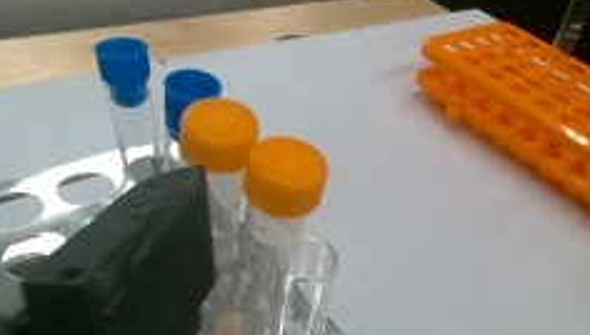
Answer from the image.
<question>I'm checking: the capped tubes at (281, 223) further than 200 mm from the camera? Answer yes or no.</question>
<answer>no</answer>
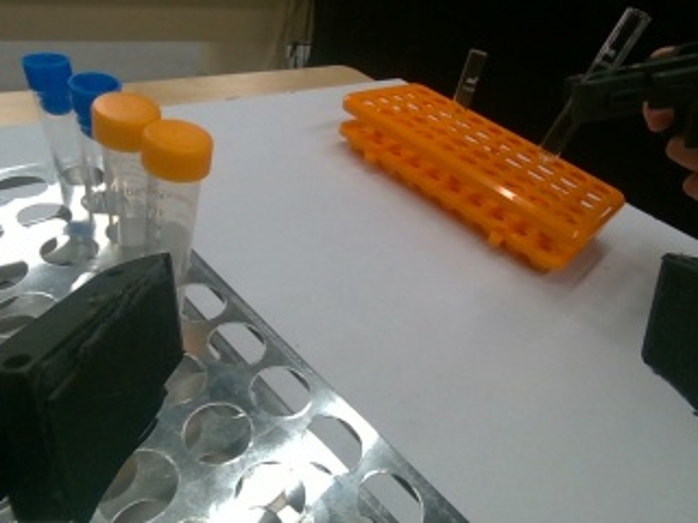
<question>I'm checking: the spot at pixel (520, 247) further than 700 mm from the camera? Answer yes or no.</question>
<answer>no</answer>
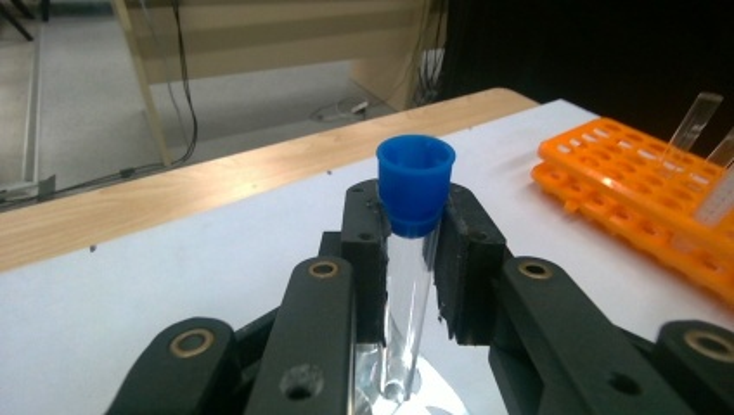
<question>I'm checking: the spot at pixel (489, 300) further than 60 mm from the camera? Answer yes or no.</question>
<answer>yes</answer>
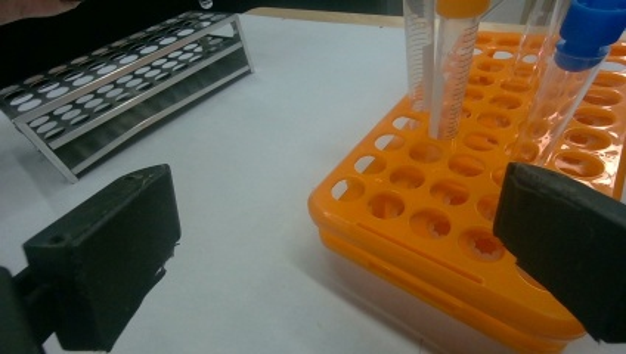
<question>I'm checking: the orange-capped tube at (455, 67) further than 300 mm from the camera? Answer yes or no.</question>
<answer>no</answer>
